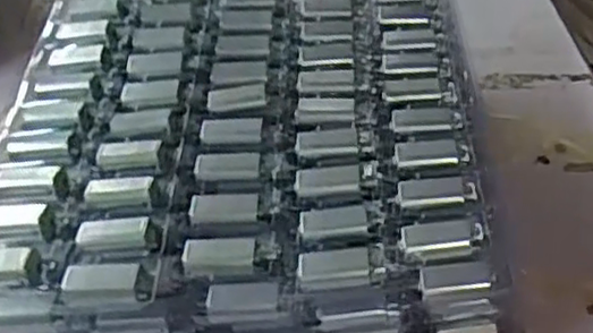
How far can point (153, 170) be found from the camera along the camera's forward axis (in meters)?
0.354

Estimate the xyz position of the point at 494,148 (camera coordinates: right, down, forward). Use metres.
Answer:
(0.120, -0.011, 0.459)

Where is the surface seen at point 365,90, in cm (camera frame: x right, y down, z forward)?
(3.4, -3.8, 38.3)

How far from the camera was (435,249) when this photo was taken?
0.300 metres

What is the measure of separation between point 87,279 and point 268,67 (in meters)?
0.147

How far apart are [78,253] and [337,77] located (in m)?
0.144

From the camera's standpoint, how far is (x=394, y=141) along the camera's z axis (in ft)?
1.141

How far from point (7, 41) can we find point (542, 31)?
409mm

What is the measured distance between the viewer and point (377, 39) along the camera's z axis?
0.413 metres

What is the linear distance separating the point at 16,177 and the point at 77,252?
2.18 inches

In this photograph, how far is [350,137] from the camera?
34.7 cm

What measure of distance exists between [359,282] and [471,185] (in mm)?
68

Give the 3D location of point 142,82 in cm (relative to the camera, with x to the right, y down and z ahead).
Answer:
(-7.4, -4.1, 39.7)

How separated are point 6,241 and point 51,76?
0.113m

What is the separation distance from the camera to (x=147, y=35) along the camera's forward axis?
0.428m

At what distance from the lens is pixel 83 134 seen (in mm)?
377

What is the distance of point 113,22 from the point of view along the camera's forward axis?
0.446 meters

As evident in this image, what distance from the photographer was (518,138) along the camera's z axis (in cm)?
46.7
